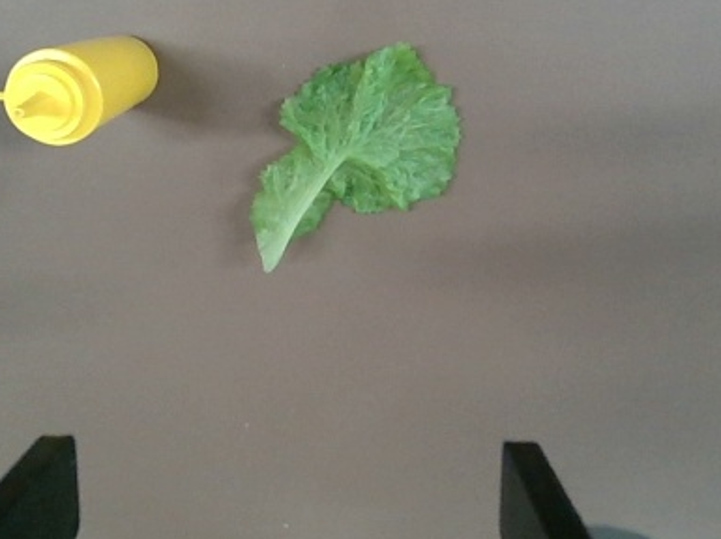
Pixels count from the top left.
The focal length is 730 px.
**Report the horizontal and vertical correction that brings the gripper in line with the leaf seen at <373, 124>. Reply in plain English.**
That's 0.034 meters right and 0.068 meters up.

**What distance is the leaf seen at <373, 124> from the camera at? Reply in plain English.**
The leaf seen at <373, 124> sits about 0.486 meters away.

